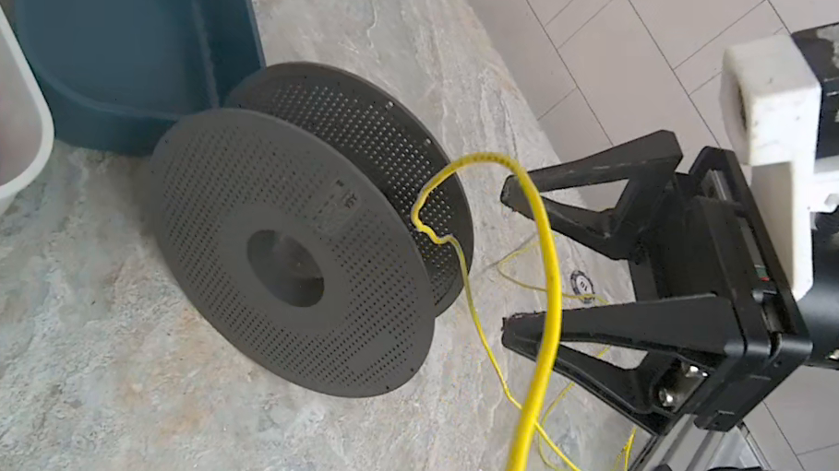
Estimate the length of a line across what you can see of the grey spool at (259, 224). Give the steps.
Real span ≈ 19.9 cm
Endpoints: (164, 135), (417, 370)
Span in pixels = √((417 - 164)² + (370 - 135)²) = 345 px
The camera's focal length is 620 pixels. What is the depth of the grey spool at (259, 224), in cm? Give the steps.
Distance = focal length × real span / span in pixels = 620 × 19.9 / 345 = 35.8 cm
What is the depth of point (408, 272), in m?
0.344
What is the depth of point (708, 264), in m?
0.239
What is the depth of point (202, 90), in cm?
51.9
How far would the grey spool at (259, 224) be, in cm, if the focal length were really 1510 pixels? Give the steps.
Distance = focal length × real span / span in pixels = 1510 × 19.9 / 345 = 87.1 cm
